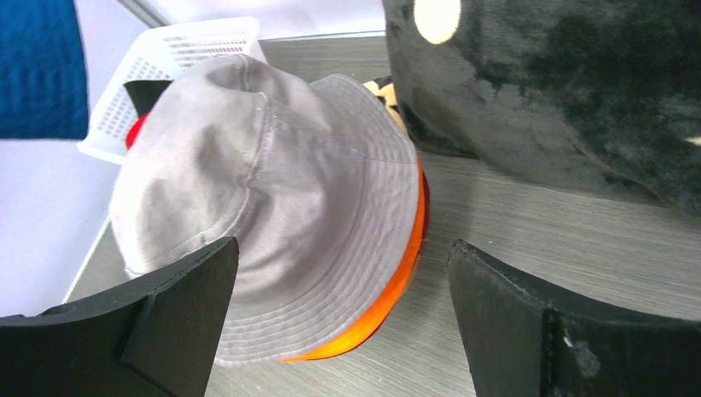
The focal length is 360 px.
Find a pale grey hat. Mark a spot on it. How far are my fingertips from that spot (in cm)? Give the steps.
Where the fingertips would meet: at (338, 246), depth ≈ 14.9 cm
Pale grey hat: at (274, 163), depth ≈ 19.1 cm
Forward = object depth − fingertip depth = 19.1 − 14.9 = 4.2 cm
Right of the fingertips ≈ -3.5 cm
Down from the fingertips ≈ -3.9 cm
Straight-line distance = √(forward² + right² + down²) = √(4.2² + (-3.5)² + (-3.9)²) = 6.7 cm
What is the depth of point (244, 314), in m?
0.238
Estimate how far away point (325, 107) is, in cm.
23.7
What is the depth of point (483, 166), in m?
0.391
